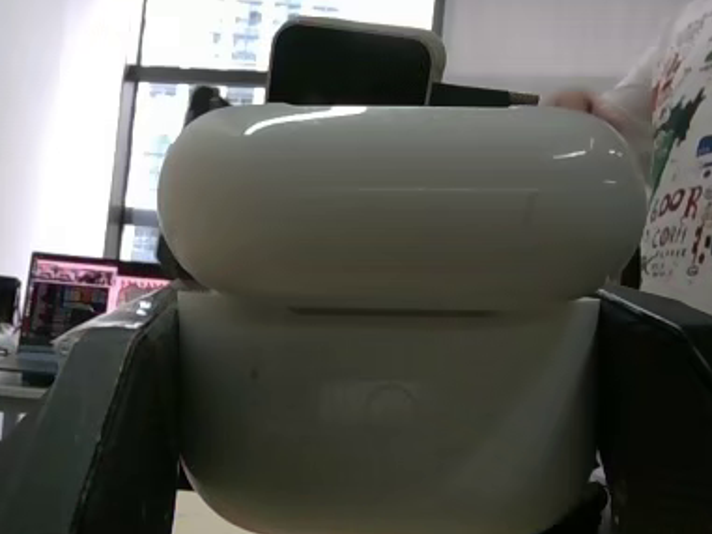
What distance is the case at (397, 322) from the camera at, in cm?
The case at (397, 322) sits about 8.9 centimeters away.
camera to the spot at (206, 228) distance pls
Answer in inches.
Close to 3.2 inches.
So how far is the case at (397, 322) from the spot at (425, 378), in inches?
Approximately 0.3 inches.
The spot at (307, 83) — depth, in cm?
About 19.1 centimeters.
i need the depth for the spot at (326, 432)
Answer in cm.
Looks like 8.9 centimeters.
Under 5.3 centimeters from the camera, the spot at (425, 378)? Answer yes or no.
No
